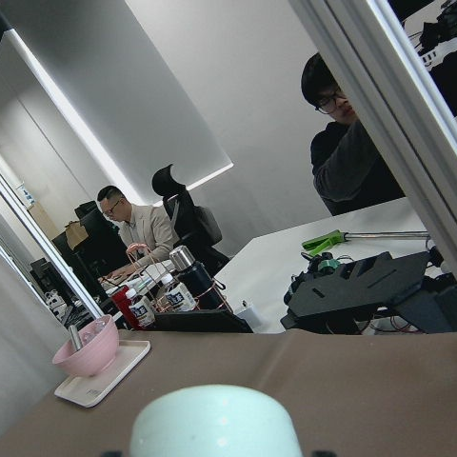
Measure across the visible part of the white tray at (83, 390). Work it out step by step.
Actual size ≈ 25.2 cm
Edge pixels: (69, 400), (147, 341)
Apparent size = √((147 - 69)² + (400 - 341)²) = 98 px
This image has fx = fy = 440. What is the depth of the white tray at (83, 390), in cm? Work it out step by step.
Distance = focal length · actual size / apparent size = 440 · 25.2 / 98 = 113.1 cm
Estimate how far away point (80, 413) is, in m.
1.034
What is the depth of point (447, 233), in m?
0.427
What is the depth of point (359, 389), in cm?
54.9
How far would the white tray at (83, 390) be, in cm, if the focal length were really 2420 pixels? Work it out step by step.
Distance = focal length · actual size / apparent size = 2420 · 25.2 / 98 = 622.3 cm
